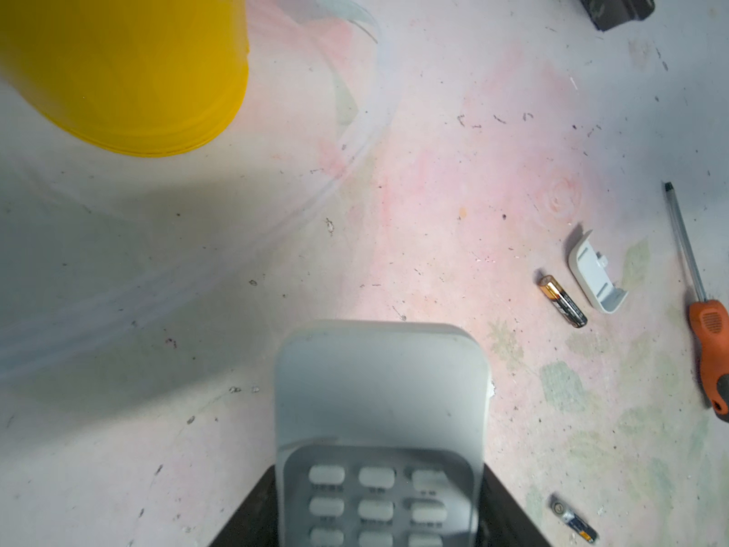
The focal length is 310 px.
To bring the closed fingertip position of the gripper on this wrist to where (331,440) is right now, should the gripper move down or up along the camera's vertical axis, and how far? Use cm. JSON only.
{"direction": "up", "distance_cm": 1.8}

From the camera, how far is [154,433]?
0.132 meters

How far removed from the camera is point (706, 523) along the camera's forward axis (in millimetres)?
253

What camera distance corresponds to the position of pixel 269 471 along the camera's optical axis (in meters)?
0.086

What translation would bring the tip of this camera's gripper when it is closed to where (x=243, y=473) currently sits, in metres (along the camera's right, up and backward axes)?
(-0.059, -0.030, -0.051)

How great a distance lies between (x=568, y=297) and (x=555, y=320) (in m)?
0.018

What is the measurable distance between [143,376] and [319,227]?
10.1 cm

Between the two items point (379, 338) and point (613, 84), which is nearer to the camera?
point (379, 338)

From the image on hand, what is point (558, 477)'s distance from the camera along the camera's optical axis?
20.3 cm

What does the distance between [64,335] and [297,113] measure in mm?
139

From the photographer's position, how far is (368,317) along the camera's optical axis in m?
0.169

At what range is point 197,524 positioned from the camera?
0.133 metres

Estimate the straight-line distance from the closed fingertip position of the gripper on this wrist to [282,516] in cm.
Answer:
2.7

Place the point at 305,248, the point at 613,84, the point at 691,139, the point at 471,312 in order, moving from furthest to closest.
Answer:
1. the point at 691,139
2. the point at 613,84
3. the point at 471,312
4. the point at 305,248

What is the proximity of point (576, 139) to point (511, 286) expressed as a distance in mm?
121

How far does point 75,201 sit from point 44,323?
0.158 feet

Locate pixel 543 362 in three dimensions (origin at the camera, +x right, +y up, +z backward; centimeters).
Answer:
(12.5, -5.9, -20.6)

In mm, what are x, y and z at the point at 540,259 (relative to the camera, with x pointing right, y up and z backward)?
(123, 8, -212)

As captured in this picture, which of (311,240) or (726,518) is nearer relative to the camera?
(311,240)

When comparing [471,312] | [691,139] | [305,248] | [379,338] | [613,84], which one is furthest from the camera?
[691,139]

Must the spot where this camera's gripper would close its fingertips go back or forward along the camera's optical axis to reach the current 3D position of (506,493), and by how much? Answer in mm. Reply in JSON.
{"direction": "back", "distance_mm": 18}

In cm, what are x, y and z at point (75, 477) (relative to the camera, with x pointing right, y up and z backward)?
(-11.9, -7.8, -12.4)

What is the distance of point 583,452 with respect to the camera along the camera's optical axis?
0.211 m

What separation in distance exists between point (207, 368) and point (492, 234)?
0.180m

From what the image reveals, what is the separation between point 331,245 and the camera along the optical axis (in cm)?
16.6

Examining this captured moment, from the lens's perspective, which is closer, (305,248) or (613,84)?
(305,248)

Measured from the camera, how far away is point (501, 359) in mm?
195
